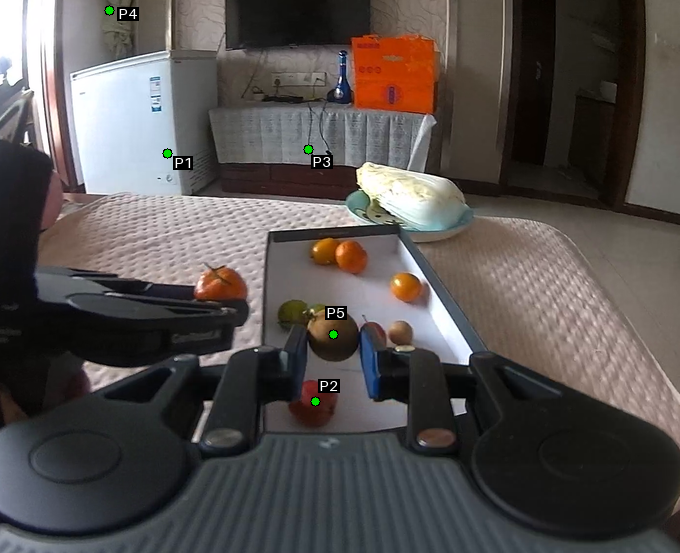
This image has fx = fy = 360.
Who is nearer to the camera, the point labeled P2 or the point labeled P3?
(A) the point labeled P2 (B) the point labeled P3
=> (A) the point labeled P2
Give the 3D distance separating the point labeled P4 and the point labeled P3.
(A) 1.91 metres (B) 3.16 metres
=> (A) 1.91 metres
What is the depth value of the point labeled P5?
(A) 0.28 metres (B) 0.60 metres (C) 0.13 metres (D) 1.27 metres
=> (C) 0.13 metres
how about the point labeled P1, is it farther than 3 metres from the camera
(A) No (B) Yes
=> (A) No
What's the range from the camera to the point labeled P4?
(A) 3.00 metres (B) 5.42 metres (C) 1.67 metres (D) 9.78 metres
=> (C) 1.67 metres
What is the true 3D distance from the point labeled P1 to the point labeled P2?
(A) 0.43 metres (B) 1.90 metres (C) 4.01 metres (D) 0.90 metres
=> (B) 1.90 metres
